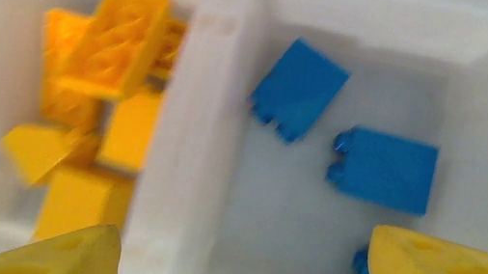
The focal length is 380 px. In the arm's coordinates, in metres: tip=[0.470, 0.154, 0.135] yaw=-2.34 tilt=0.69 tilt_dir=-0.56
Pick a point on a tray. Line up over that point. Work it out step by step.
Tray: pixel (192, 163)
Going straight down, the gripper lands at: (280, 212)
Offset right in the image ≈ -0.024 m
Offset up in the image ≈ 0.022 m
Image right, in the arm's axes = (cos(yaw), sin(yaw)) = (cos(-2.34), sin(-2.34)) = (-0.696, -0.718)
Image up, in the arm's axes = (-sin(yaw), cos(yaw)) = (0.718, -0.696)
Move = offset right · image right + offset up · image up = -0.024 · (-0.696, -0.718) + 0.022 · (0.718, -0.696) = (0.033, 0.002) m
New position = tip + move = (0.470, 0.154) + (0.033, 0.002) = (0.503, 0.156) m
Length of the move = √(0.033² + 0.002²) = 0.033 m
Lined up before the move (within 0.02 m)? 0.033 ≥ 0.02, so no
